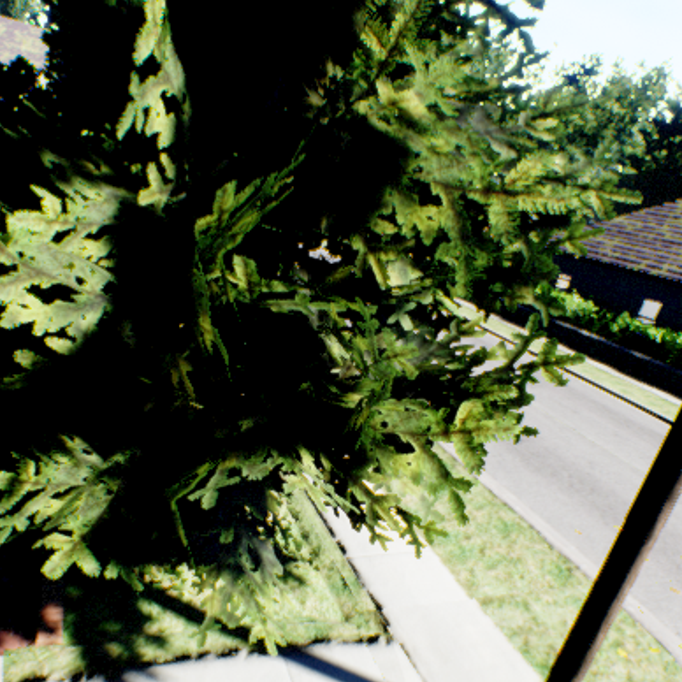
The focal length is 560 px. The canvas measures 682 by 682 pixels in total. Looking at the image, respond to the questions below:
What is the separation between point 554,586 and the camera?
6.40 meters

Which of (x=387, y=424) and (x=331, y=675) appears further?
(x=331, y=675)

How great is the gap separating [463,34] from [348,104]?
1193mm

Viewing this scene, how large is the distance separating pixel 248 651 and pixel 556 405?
472 inches

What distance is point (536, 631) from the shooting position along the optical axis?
5515mm

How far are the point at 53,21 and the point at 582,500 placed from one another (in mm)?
11111

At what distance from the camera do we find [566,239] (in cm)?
463

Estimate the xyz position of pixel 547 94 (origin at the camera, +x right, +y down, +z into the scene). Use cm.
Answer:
(142, -166, 420)

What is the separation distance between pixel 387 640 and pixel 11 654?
3130 mm

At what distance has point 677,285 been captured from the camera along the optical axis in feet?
73.4

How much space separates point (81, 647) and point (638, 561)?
4153 mm

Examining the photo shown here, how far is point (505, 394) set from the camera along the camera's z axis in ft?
11.4

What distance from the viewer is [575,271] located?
90.2 feet

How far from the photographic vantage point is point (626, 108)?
239ft

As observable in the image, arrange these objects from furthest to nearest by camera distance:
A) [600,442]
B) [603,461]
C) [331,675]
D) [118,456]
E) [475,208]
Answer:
[600,442]
[603,461]
[331,675]
[475,208]
[118,456]

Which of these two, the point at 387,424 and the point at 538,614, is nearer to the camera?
the point at 387,424

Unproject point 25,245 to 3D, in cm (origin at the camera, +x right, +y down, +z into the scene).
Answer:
(-148, -43, 270)

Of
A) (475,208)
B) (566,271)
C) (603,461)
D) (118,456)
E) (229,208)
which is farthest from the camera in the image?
(566,271)

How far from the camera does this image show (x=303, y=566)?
5.84 metres

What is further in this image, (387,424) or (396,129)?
(387,424)

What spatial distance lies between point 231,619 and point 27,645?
1949 mm

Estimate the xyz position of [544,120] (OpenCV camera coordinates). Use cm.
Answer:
(141, -150, 422)

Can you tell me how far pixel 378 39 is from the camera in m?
2.90
